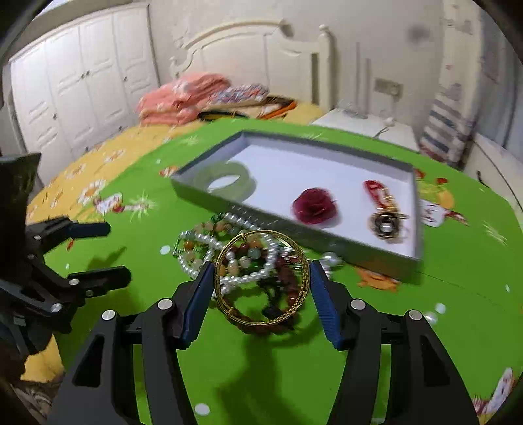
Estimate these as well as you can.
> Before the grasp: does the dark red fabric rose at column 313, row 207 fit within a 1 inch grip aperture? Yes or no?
No.
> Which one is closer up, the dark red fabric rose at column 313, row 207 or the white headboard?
The dark red fabric rose sits closer.
